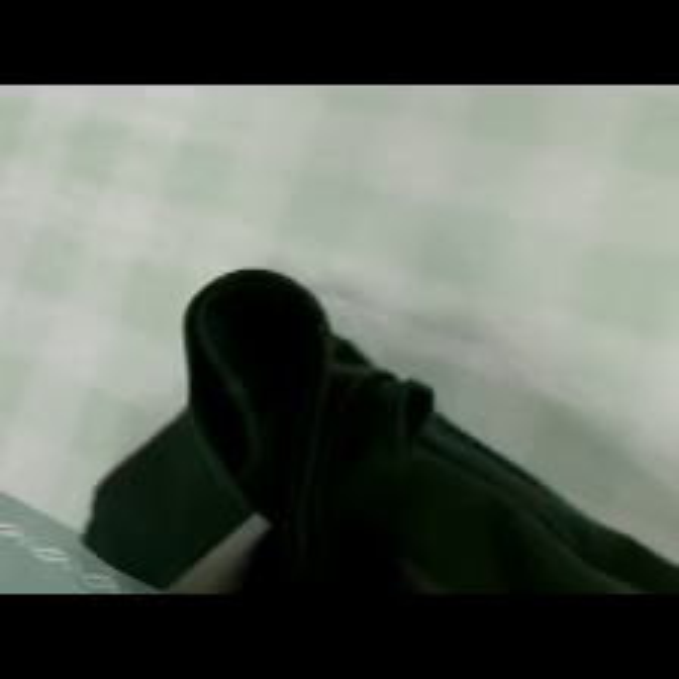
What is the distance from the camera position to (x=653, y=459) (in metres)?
0.290

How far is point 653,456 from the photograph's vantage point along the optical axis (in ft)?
0.952
